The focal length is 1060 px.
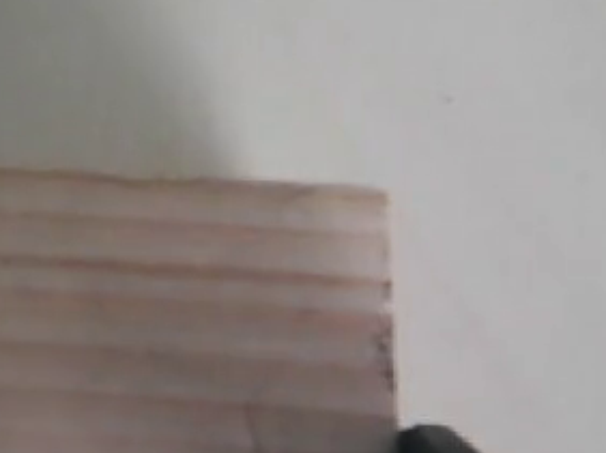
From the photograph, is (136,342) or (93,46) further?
(93,46)

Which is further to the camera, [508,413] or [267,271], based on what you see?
[508,413]

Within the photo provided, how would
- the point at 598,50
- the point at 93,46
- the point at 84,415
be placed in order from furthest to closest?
the point at 598,50, the point at 93,46, the point at 84,415

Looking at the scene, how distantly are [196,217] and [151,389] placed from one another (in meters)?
0.020

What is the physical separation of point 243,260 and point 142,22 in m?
0.072

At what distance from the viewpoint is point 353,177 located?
180mm

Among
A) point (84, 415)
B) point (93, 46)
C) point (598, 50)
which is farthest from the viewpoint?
point (598, 50)

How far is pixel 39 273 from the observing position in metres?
0.112

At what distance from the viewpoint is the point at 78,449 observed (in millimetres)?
108

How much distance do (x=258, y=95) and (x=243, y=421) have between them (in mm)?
78

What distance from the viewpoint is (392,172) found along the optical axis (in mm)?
182

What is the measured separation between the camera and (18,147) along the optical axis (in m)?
0.164

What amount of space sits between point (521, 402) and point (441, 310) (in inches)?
0.75

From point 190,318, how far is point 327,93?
76mm

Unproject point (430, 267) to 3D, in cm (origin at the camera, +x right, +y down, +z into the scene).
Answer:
(2.1, 0.7, 18.0)

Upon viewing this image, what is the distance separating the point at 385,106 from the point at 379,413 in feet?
0.258

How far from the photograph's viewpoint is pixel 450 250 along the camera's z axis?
181mm

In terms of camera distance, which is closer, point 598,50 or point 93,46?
point 93,46

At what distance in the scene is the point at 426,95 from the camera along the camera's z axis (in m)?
0.187

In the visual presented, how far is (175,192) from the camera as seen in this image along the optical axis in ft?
0.387

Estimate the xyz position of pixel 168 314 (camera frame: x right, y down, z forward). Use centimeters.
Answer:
(-1.4, 1.0, 11.4)

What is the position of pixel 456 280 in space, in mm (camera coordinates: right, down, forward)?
(25, 9, 180)

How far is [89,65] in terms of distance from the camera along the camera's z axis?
0.561 feet
